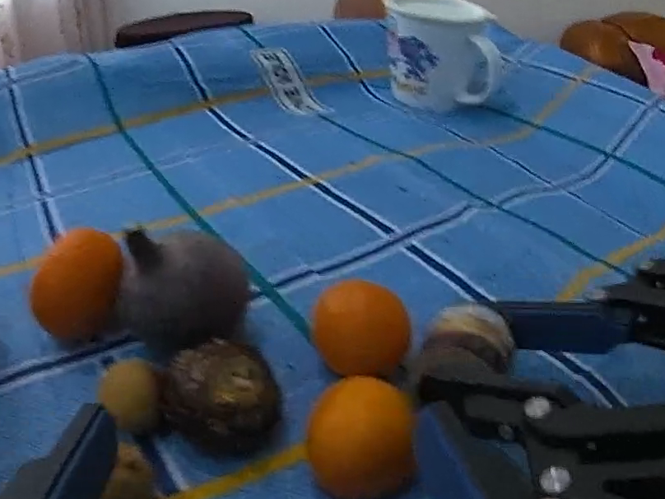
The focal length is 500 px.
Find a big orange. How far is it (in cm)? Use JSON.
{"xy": [75, 284], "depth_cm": 18.4}
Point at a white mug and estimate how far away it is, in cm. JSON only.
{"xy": [441, 53], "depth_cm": 38.0}
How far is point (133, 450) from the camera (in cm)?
14.2
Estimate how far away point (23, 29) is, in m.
1.674
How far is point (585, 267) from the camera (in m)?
0.220
